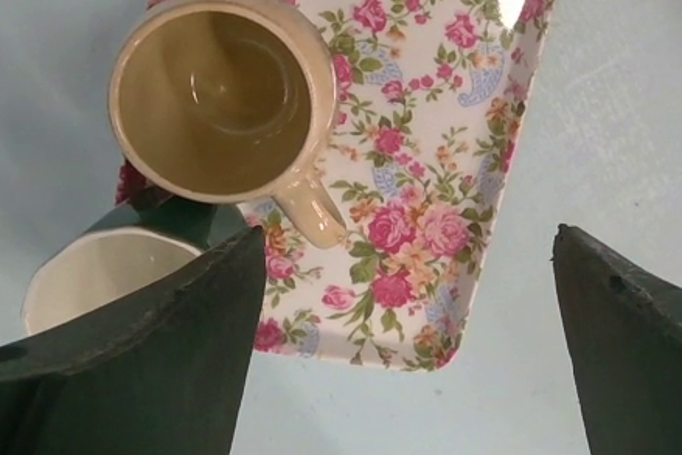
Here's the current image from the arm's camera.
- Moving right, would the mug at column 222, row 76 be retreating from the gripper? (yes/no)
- No
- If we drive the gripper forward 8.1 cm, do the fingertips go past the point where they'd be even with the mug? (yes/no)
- No
